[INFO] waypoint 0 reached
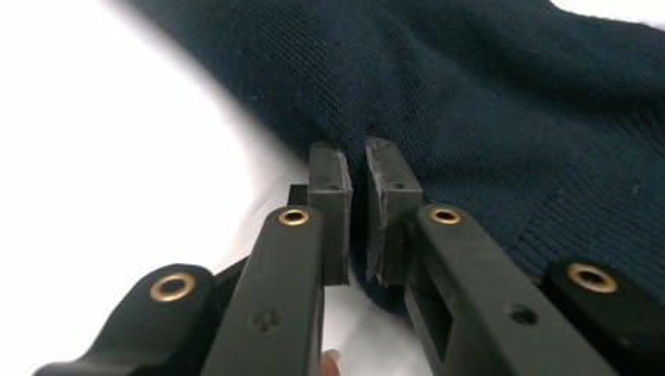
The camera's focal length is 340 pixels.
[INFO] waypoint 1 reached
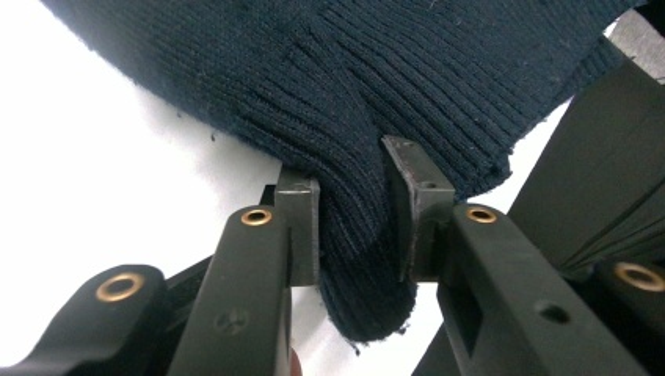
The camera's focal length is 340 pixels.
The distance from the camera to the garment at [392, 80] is 10.8 cm.
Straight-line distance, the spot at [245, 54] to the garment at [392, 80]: 4.5 cm.
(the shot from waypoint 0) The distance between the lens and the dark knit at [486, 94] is 16.1 cm.
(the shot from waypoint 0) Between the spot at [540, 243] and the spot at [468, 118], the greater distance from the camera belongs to the spot at [468, 118].
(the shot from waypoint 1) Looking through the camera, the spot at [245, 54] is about 9.7 cm away.
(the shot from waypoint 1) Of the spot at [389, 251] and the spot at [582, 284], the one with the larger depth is the spot at [389, 251].
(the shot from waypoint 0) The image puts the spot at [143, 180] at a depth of 12.3 cm.
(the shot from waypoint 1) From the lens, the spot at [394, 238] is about 9.4 cm away.
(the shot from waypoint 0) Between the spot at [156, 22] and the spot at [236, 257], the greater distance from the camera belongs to the spot at [156, 22].
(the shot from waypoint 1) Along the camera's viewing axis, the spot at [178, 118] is 10.8 cm out.
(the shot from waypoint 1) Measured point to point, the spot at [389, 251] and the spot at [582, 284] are 4.3 cm apart.
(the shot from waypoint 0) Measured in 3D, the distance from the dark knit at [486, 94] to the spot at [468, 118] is 2.5 cm.
